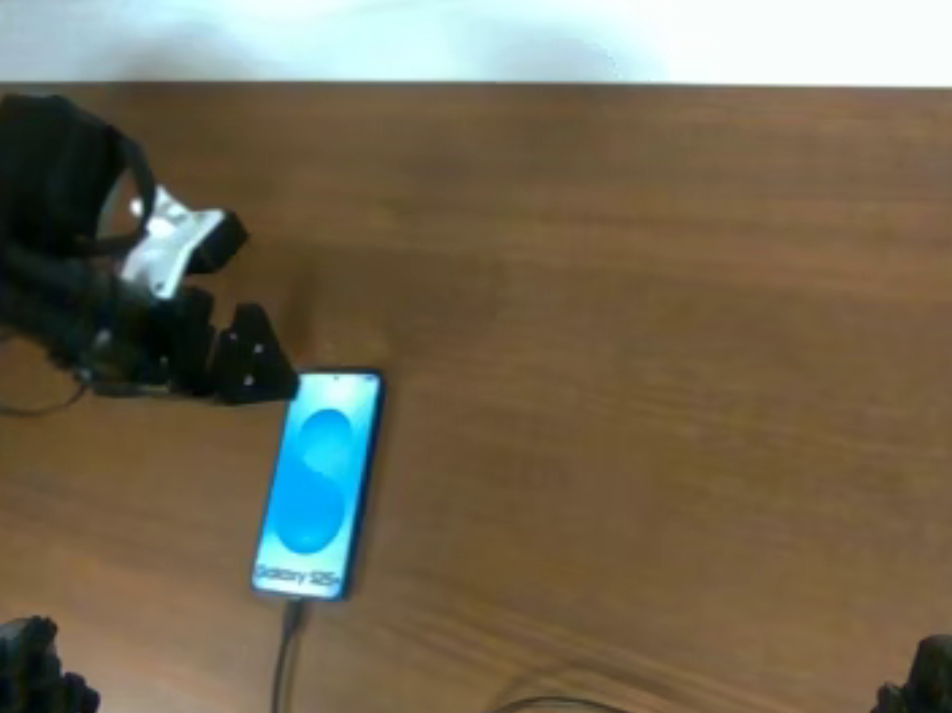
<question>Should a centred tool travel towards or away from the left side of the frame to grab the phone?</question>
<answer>Towards</answer>
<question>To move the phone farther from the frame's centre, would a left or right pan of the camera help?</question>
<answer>Right</answer>
